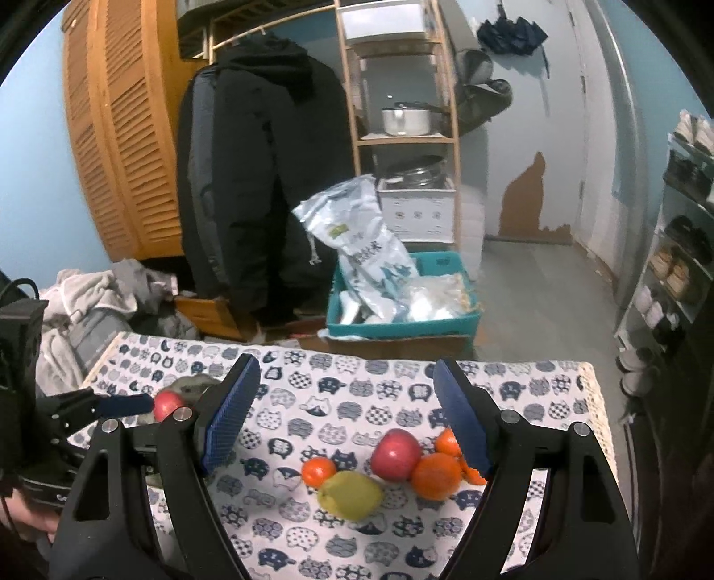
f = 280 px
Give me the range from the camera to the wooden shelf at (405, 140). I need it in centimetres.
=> 67.1 centimeters
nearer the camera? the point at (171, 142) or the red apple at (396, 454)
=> The red apple at (396, 454)
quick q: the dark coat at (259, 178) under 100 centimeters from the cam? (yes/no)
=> Yes
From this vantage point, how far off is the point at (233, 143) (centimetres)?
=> 55.4 centimeters
